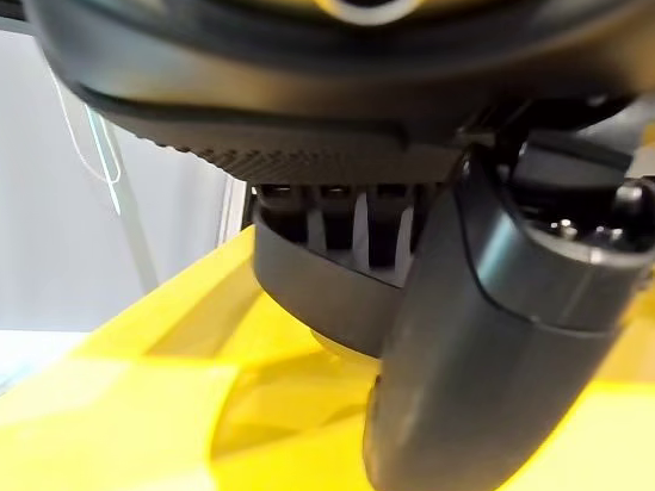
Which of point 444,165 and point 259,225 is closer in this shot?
point 444,165

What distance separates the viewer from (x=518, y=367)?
0.053 meters

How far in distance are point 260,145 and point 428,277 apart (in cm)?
3.9

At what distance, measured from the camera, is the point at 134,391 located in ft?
0.376

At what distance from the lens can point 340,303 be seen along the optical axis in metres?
0.098

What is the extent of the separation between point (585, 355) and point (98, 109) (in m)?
0.084

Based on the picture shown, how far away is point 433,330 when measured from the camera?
0.196ft

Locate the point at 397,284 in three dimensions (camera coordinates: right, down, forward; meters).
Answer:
(0.019, 0.010, 0.093)

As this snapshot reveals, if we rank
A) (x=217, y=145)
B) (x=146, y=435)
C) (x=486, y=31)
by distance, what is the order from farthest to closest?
(x=146, y=435), (x=217, y=145), (x=486, y=31)

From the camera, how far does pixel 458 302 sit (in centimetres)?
5.5

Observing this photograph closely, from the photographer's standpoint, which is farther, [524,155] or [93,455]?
[93,455]

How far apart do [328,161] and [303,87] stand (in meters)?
0.021

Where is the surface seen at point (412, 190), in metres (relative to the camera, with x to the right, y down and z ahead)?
(0.020, -0.013, 0.085)

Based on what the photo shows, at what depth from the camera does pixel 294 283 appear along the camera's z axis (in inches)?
4.18

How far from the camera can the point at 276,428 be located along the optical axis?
0.313 ft

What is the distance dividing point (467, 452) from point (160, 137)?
0.255ft

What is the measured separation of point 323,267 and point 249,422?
0.150 ft

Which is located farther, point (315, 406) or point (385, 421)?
point (315, 406)

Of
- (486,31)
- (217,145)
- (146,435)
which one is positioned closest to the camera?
(486,31)

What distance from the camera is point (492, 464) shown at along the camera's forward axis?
0.063 meters

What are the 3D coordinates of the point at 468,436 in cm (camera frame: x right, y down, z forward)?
(2.5, 3.4, 6.1)

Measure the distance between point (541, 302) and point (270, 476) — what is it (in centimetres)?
7.2

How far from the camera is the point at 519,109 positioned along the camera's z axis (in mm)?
54
